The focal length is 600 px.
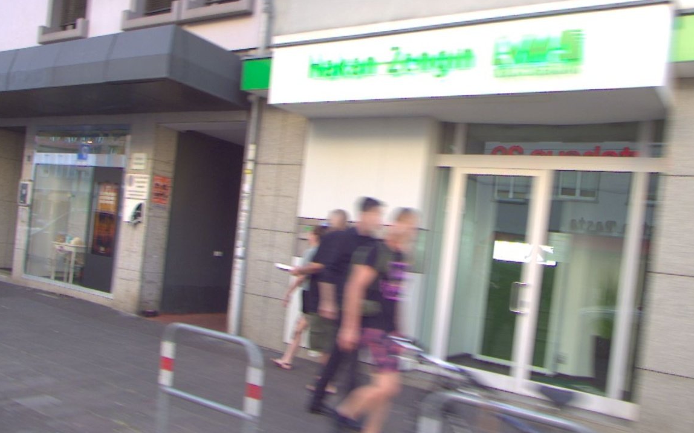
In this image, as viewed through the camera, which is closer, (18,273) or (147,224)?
(147,224)

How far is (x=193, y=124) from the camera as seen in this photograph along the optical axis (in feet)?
30.6

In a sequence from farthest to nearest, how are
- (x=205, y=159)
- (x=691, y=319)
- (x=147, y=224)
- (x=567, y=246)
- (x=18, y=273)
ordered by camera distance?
(x=18, y=273), (x=205, y=159), (x=147, y=224), (x=567, y=246), (x=691, y=319)

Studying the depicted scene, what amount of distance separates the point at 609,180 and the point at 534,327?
6.21 feet

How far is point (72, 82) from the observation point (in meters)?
8.51

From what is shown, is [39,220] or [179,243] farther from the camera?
[39,220]

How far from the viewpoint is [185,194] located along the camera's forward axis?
33.9 feet

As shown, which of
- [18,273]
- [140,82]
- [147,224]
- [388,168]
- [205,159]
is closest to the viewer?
[388,168]

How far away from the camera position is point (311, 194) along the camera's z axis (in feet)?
25.6

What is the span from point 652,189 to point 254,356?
526 cm

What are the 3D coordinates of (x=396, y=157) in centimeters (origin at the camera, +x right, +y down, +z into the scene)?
(59, -66, 710)

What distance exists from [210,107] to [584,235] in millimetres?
5497

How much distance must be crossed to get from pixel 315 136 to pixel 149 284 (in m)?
3.95

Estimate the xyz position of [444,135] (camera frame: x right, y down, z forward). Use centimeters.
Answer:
(118, -93, 721)

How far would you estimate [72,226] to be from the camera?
39.5 ft

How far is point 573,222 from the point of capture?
766cm

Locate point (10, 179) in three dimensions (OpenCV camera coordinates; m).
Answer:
(-7.15, -0.74, 13.37)

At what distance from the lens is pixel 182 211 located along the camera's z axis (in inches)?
405

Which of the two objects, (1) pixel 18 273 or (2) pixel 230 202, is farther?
(1) pixel 18 273

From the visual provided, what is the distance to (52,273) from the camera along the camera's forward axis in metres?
11.3

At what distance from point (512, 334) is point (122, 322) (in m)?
5.73

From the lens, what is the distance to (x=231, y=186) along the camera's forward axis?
11.1m

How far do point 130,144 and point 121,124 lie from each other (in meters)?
0.48
